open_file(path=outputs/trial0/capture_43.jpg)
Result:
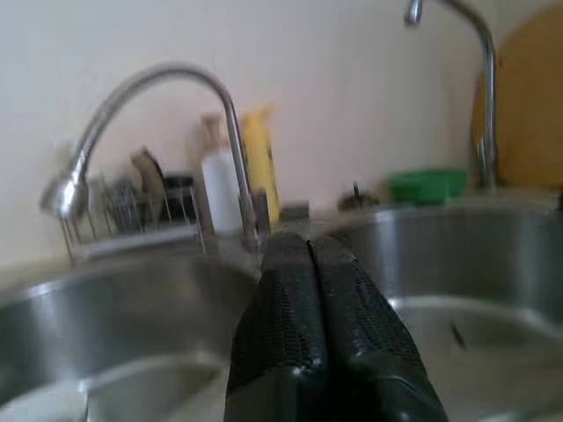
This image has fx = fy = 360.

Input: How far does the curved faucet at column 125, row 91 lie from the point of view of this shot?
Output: about 377mm
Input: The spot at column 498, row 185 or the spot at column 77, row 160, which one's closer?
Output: the spot at column 77, row 160
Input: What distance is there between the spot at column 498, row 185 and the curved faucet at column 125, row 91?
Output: about 606mm
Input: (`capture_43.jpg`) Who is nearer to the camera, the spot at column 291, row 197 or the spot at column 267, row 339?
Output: the spot at column 267, row 339
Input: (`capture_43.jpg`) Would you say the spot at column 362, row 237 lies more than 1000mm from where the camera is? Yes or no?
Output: no
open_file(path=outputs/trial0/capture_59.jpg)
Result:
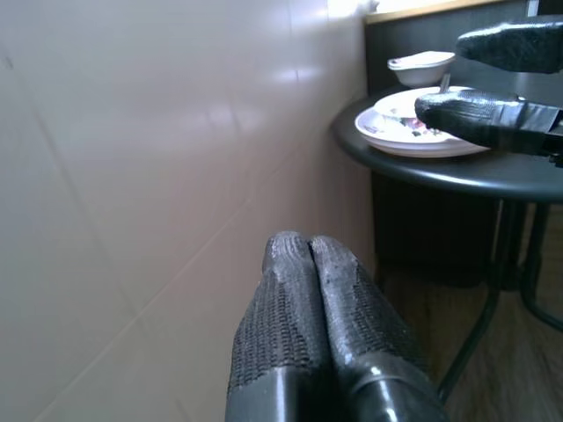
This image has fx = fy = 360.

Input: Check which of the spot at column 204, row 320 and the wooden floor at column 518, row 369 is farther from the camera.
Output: the wooden floor at column 518, row 369
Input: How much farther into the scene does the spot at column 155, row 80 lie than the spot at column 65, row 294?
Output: about 51mm
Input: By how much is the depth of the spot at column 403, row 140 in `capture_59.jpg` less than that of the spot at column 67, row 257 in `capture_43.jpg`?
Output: 123mm
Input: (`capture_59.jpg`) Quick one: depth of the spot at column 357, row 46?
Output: about 837mm
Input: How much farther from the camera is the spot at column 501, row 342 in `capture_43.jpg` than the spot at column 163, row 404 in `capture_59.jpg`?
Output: 166mm
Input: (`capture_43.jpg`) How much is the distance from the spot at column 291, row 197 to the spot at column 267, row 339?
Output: about 568mm
